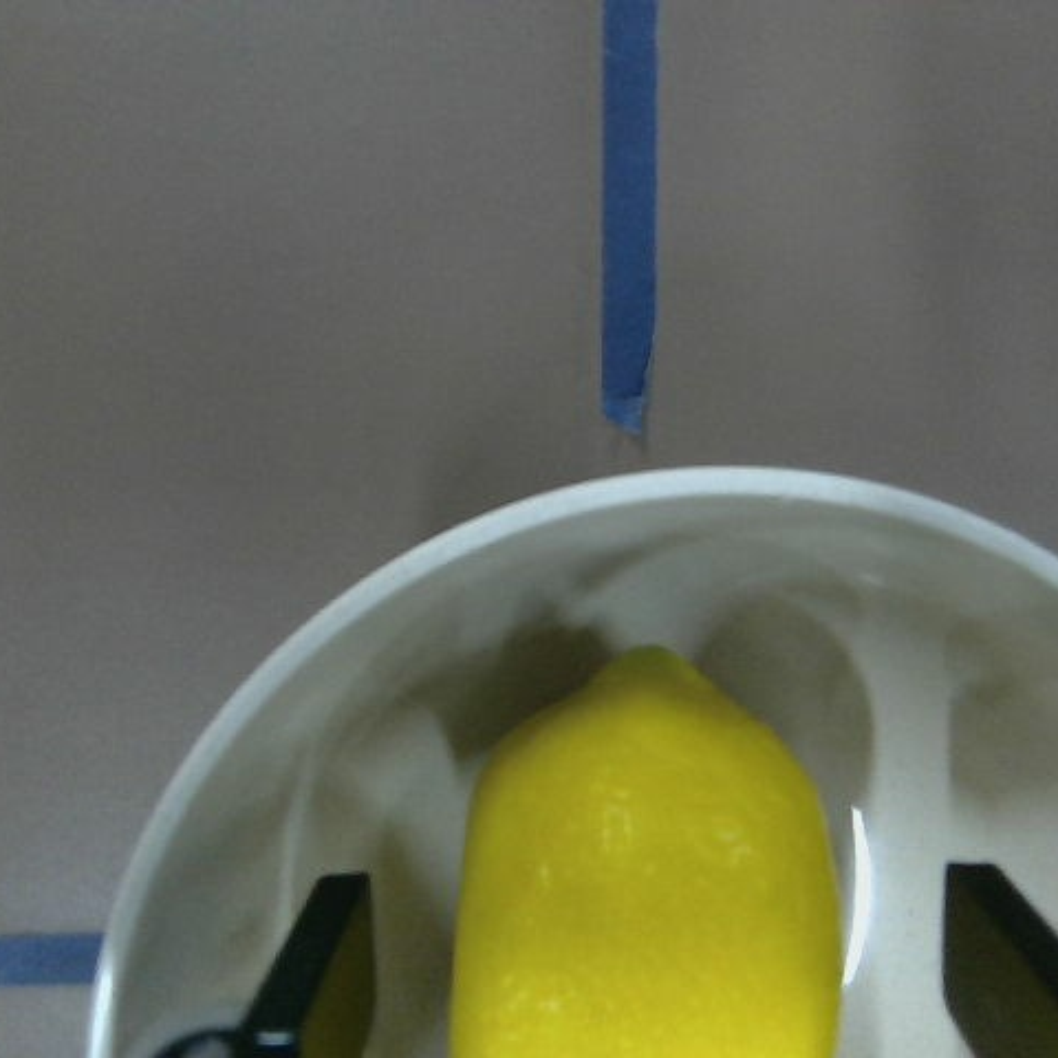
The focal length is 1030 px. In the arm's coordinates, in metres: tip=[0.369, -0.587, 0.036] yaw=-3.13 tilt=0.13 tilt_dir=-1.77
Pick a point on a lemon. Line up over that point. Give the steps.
Lemon: pixel (651, 909)
Where the gripper would land: (650, 898)
Gap right in the image ≈ -0.002 m
Gap up in the image ≈ 0.007 m
Image right, in the arm's axes = (cos(yaw), sin(yaw)) = (cos(-3.13), sin(-3.13)) = (-1.000, -0.012)
Image up, in the arm's axes = (-sin(yaw), cos(yaw)) = (0.012, -1.000)
Move = gap right × image right + gap up × image up = -0.002 × (-1.000, -0.012) + 0.007 × (0.012, -1.000) = (0.002, -0.007) m
Target = tip + move = (0.369, -0.587) + (0.002, -0.007) = (0.371, -0.594) m
Distance to move = √(0.002² + (-0.007)²) = 0.007 m
Already lined up (within 0.02 m)? 0.007 < 0.02, so yes
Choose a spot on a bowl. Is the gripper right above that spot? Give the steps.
Bowl: pixel (975, 704)
Where the gripper would land: (650, 898)
Gap right in the image ≈ 0.054 m
Gap up in the image ≈ 0.027 m
Image right, in the arm's axes = (cos(yaw), sin(yaw)) = (cos(-3.13), sin(-3.13)) = (-1.000, -0.012)
Image up, in the arm's axes = (-sin(yaw), cos(yaw)) = (0.012, -1.000)
Move = gap right × image right + gap up × image up = 0.054 × (-1.000, -0.012) + 0.027 × (0.012, -1.000) = (-0.054, -0.028) m
Target = tip + move = (0.369, -0.587) + (-0.054, -0.028) = (0.315, -0.615) m
Distance to move = √((-0.054)² + (-0.028)²) = 0.061 m
Lined up (within 0.02 m)? 0.061 ≥ 0.02, so no
